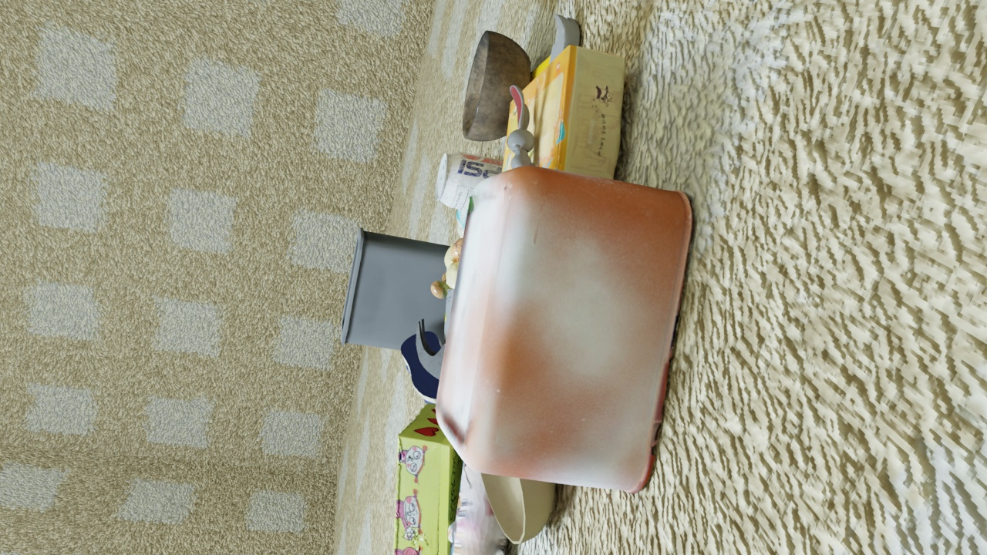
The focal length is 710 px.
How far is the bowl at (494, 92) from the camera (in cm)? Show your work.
Endpoints: (504, 35), (478, 140)
True size: about 16.4 cm
Apparent size = sqrt((504 - 478)^2 + (140 - 35)^2) = 108 px
Depth = focal length * true size / apparent size = 710 * 16.4 / 108 = 107.8 cm
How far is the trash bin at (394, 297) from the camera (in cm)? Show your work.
Endpoints: (395, 236), (395, 349)
True size: about 19.6 cm
Apparent size = 349 - 236 = 113 px
Depth = focal length * true size / apparent size = 710 * 19.6 / 113 = 123.2 cm
